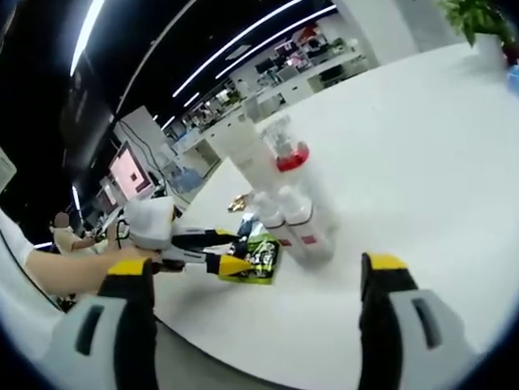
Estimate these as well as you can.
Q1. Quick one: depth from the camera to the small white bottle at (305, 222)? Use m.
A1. around 0.182 m

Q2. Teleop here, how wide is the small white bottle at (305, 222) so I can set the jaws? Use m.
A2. around 0.034 m

